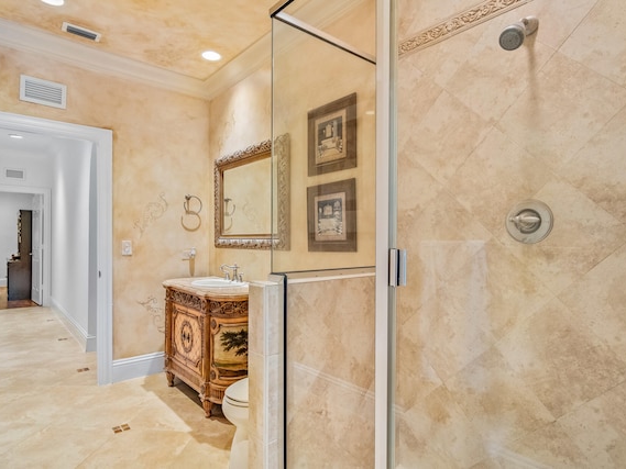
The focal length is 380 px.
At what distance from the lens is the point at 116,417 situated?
97.5 inches

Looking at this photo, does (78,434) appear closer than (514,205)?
No

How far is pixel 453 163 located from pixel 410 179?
187 millimetres

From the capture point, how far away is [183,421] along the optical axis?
246cm

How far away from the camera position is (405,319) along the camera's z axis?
1.64 m

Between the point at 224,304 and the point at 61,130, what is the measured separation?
1840mm

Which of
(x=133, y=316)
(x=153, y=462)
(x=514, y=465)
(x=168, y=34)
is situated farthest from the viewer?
(x=133, y=316)

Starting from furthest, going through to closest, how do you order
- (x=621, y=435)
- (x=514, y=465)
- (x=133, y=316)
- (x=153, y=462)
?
(x=133, y=316), (x=153, y=462), (x=514, y=465), (x=621, y=435)

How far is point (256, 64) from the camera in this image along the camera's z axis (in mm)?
2933

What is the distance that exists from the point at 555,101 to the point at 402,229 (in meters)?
0.69

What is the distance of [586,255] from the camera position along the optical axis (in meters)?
1.25

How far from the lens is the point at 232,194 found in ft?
10.6

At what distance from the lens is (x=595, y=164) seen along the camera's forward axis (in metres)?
1.22

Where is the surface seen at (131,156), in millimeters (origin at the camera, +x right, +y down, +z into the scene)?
(-1519, -653, 3142)

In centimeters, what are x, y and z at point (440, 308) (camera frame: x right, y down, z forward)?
(54, 31, 162)

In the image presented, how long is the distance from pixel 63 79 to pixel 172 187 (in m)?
1.11

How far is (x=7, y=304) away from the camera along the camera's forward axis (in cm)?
647

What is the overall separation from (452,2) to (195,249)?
9.04 feet

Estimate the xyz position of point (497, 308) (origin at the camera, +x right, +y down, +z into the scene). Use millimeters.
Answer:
(713, 285, 1472)

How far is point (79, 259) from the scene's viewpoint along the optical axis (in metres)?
4.51

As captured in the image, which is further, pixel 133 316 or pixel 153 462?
pixel 133 316

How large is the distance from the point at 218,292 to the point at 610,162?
6.90ft

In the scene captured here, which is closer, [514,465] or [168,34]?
[514,465]
